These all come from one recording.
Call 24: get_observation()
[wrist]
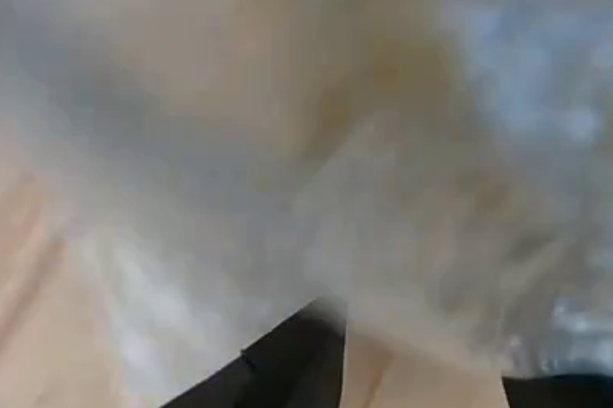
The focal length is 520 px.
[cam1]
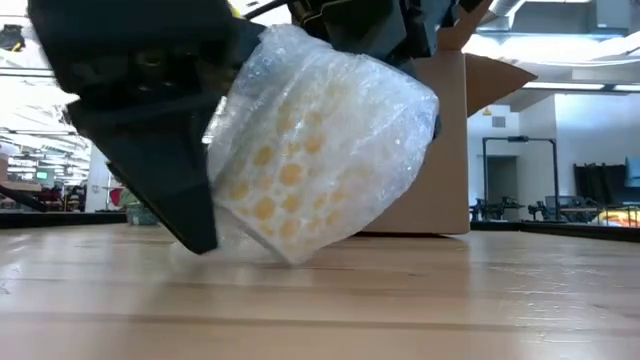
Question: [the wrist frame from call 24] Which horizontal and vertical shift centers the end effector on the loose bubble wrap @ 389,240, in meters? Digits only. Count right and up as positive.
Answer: (-0.007, 0.013)

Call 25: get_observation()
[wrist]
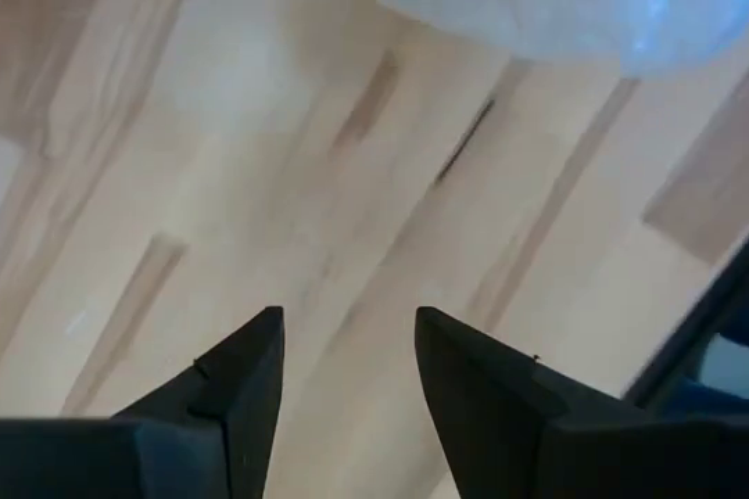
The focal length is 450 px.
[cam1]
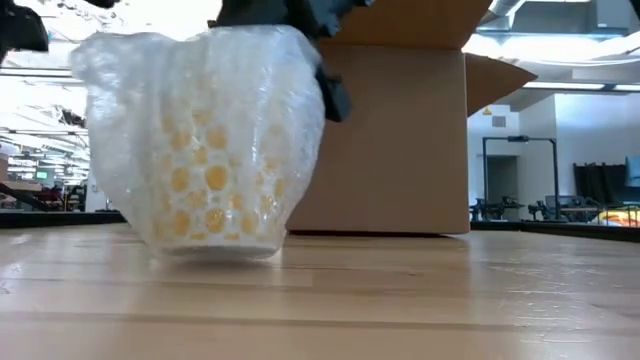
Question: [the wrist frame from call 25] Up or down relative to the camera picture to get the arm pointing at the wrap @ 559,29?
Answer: up

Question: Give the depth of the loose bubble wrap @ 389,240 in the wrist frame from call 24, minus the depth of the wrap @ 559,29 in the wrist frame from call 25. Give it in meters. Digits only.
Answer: -0.064

